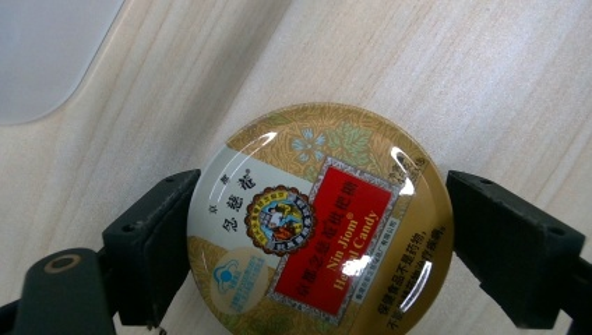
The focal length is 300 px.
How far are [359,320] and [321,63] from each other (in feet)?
0.251

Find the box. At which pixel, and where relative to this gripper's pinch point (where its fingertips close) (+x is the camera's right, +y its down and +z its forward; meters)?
(48, 56), offset (-0.090, -0.042, -0.016)

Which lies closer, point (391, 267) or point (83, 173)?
point (391, 267)

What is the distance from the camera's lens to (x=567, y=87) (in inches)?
3.86

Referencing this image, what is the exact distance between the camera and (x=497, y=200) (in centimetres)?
7.1

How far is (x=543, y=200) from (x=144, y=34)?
0.470ft

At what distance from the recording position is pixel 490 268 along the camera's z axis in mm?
74

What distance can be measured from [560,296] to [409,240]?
3.1 cm

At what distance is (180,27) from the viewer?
0.096 m

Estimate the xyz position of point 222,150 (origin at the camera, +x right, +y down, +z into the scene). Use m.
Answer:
(-0.016, -0.004, 0.069)

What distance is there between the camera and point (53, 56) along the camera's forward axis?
0.096 metres

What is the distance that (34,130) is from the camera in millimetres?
99

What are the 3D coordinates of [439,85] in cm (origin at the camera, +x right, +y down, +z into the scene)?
(4.7, -2.6, 9.8)

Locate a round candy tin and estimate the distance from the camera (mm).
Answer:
(317, 221), 78 mm

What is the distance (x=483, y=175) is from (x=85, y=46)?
0.137 meters

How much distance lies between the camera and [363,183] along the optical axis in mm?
77

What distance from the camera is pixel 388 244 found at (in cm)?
7.9

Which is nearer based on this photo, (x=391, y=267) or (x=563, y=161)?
(x=391, y=267)
